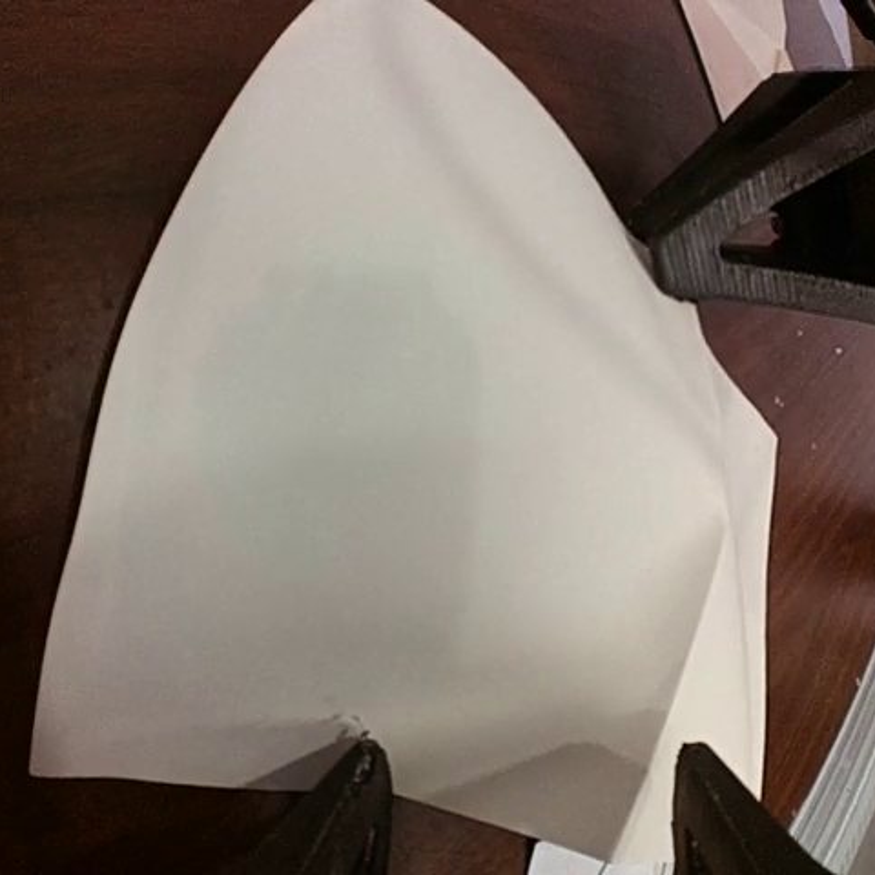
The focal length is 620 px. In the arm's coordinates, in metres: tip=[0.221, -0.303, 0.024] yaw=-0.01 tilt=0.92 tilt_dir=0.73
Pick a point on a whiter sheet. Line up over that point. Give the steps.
Whiter sheet: pixel (429, 482)
Going straight down, the gripper lands at: (459, 747)
Gap right in the image ≈ -0.008 m
Gap up in the image ≈ 0.049 m
Image right, in the arm's axes = (cos(yaw), sin(yaw)) = (cos(-0.01), sin(-0.01)) = (1.000, -0.010)
Image up, in the arm's axes = (-sin(yaw), cos(yaw)) = (0.010, 1.000)
Move = gap right × image right + gap up × image up = -0.008 × (1.000, -0.010) + 0.049 × (0.010, 1.000) = (-0.008, 0.049) m
Target = tip + move = (0.221, -0.303) + (-0.008, 0.049) = (0.213, -0.254) m
Length of the move = √((-0.008)² + 0.049²) = 0.050 m
Lined up before the move (within 0.02 m)? 0.050 ≥ 0.02, so no
